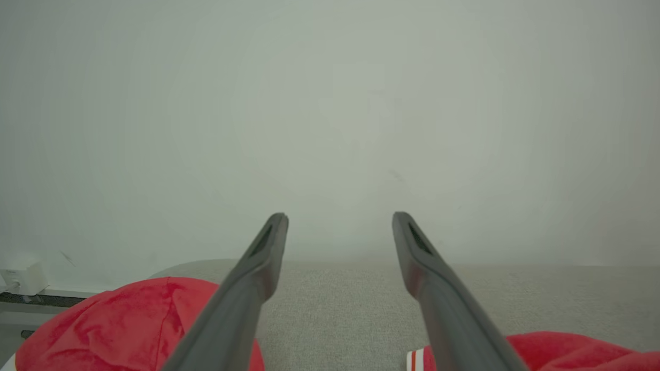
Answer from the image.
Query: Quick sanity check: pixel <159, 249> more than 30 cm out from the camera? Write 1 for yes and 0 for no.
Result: 1
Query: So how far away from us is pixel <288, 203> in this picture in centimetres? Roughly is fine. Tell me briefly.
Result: Roughly 63 cm.
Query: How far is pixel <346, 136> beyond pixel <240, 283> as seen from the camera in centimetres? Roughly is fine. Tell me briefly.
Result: Something like 51 cm.
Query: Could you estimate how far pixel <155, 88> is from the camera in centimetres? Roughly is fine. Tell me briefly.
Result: The camera is 56 cm from pixel <155, 88>.
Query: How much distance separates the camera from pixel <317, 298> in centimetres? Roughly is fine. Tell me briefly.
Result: Close to 32 cm.
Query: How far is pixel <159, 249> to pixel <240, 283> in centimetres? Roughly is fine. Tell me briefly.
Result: Roughly 74 cm.
